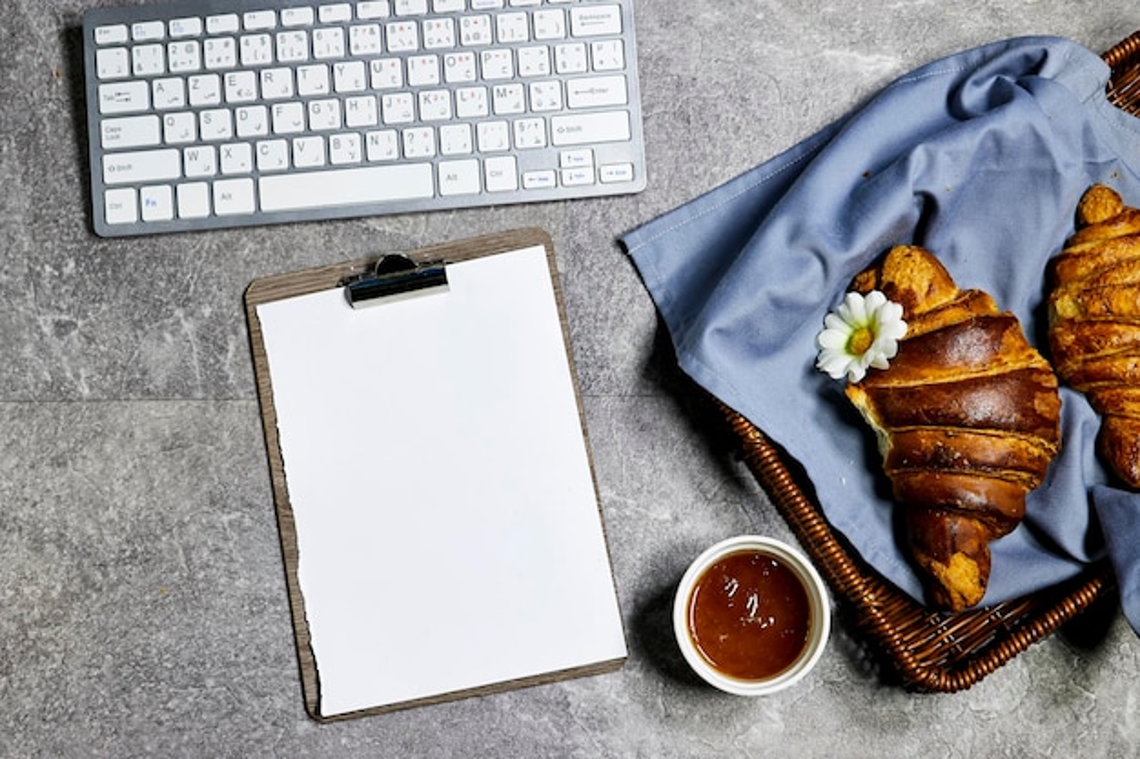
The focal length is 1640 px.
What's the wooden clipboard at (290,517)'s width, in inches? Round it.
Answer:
I'd say 6 in.
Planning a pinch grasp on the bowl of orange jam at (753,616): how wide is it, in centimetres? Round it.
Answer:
Around 8 cm, I'd say.
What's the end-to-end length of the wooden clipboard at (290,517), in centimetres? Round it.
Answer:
23 cm, roughly.
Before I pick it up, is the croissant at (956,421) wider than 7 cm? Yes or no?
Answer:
Yes
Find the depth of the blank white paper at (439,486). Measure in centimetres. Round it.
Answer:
Approximately 84 cm.
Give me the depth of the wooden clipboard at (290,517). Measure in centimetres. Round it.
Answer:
About 84 cm.
